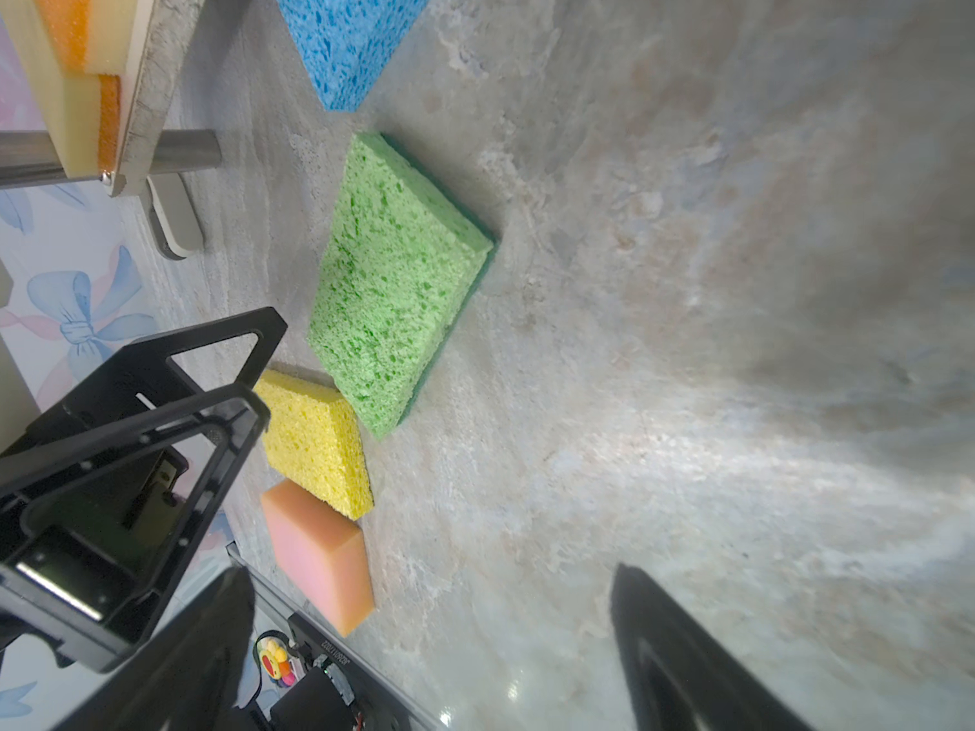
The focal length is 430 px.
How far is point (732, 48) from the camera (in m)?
0.099
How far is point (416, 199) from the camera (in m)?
0.154
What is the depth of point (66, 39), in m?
0.163
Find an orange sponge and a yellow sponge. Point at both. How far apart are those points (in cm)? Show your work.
Orange sponge: pixel (316, 539), depth ≈ 30.2 cm
Yellow sponge: pixel (311, 439), depth ≈ 28.2 cm
Offset in the image plane ≈ 6.9 cm
Depth offset = 30.2 - 28.2 = 2.0 cm
Distance = √(offset in the image plane² + depth offset²) = √(6.9² + 2.0²) = 7.2 cm
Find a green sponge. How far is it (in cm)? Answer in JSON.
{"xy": [406, 251], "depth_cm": 16.5}
